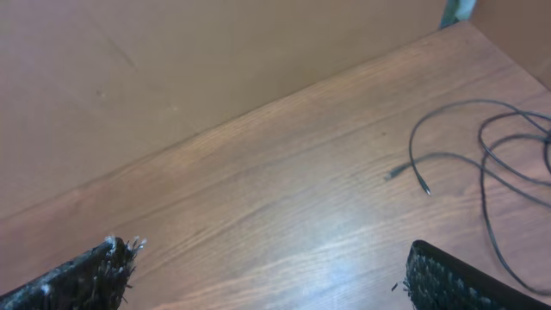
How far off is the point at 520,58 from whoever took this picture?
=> 587 mm
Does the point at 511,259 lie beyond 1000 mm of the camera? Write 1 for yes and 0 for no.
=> 0
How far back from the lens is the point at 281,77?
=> 674 mm
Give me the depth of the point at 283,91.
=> 711 mm
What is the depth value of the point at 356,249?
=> 514 mm
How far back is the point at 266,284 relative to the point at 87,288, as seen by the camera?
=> 458 mm
